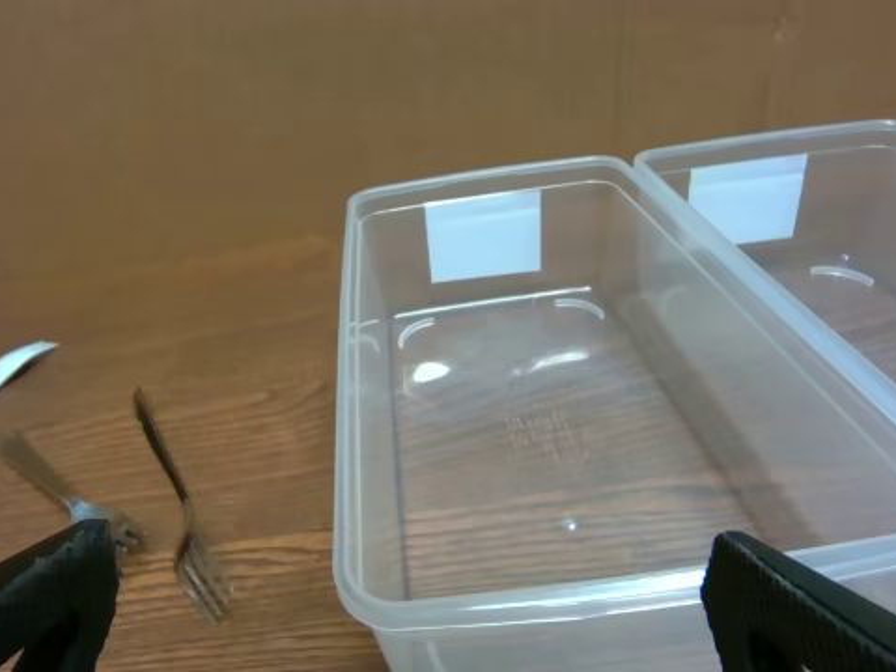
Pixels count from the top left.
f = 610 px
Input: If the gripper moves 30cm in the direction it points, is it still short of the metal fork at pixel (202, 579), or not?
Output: Nope.
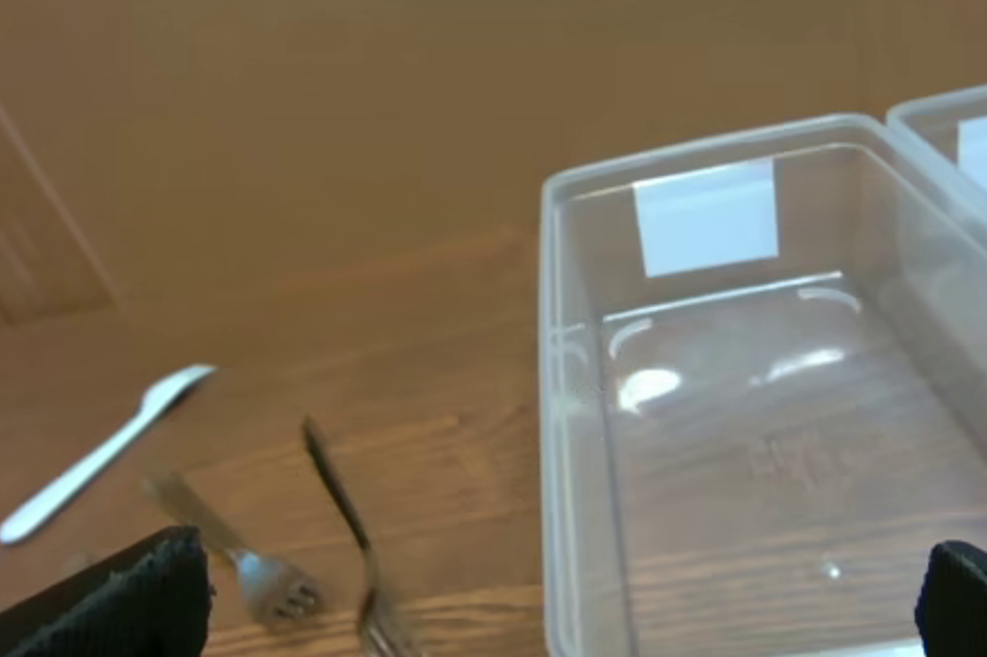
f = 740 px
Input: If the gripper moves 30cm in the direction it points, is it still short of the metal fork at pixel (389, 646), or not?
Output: Nope.
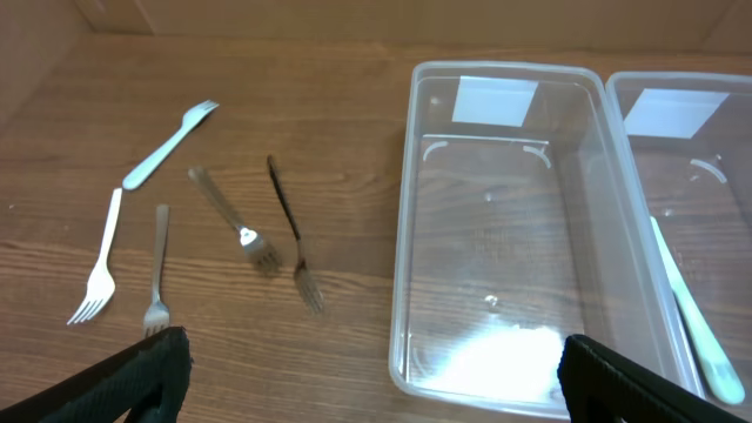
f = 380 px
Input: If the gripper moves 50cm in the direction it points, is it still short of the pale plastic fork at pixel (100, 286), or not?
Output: Nope.
